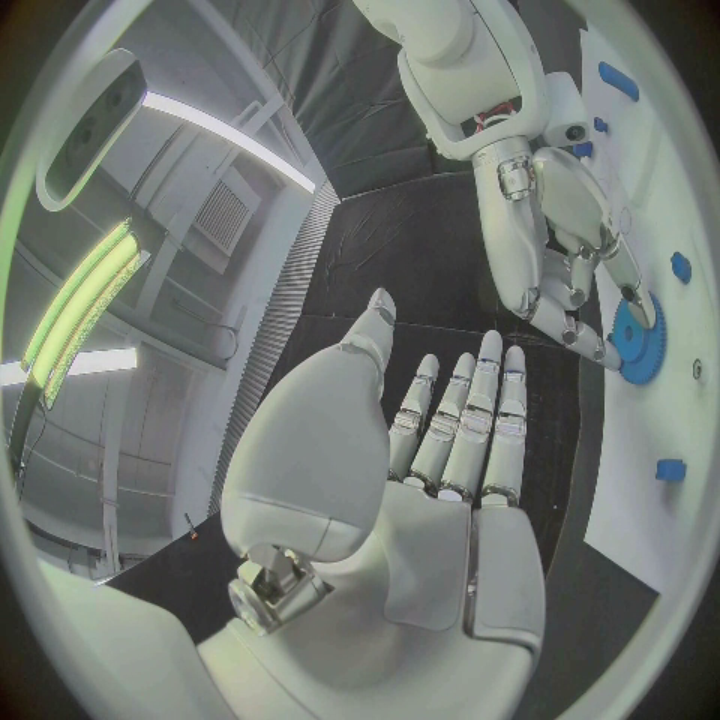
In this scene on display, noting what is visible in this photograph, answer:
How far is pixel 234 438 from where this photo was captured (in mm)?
1252

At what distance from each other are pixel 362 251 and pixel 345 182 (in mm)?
502

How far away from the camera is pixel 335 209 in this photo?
129.7 centimetres

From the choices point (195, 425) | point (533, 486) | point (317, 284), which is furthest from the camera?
point (195, 425)

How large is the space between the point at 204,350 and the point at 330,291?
4.495 ft

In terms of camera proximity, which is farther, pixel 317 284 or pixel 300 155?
pixel 300 155

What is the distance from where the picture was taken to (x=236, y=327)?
156.3cm

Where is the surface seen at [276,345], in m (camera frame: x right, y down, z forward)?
(-0.561, -0.089, 1.245)

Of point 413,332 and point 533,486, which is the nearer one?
point 533,486

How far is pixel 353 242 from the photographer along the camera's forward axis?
109.3cm

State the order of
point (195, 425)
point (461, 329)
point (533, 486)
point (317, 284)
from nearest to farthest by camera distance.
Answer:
1. point (533, 486)
2. point (461, 329)
3. point (317, 284)
4. point (195, 425)

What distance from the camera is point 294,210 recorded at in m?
1.682

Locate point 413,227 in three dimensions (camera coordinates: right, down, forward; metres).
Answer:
(0.249, -0.542, 0.912)

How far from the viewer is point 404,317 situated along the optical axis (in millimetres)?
814

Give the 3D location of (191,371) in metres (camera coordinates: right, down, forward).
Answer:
(-1.637, 0.065, 1.526)

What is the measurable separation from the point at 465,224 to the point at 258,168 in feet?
7.090

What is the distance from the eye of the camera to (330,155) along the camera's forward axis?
1.015 m

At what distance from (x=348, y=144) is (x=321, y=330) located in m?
0.918

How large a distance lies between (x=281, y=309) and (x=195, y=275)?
41.35 inches

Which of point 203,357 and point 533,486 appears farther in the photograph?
point 203,357

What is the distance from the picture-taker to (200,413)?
1460mm

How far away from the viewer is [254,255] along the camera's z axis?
1.730m

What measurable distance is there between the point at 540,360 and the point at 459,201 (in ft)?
2.329
